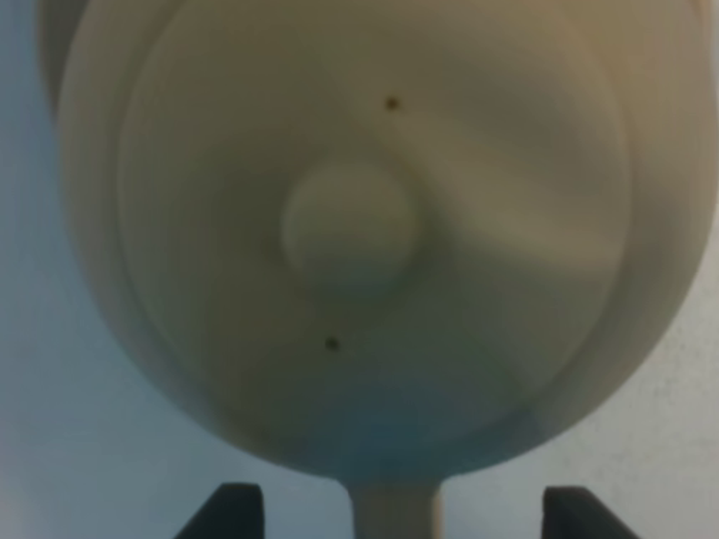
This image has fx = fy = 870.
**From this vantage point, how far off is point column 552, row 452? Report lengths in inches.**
7.7

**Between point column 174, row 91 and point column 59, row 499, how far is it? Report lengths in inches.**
5.5

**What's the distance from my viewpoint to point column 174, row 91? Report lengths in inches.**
4.2

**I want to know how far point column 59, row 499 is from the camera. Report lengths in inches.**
8.3

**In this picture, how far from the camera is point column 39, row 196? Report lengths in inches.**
7.2

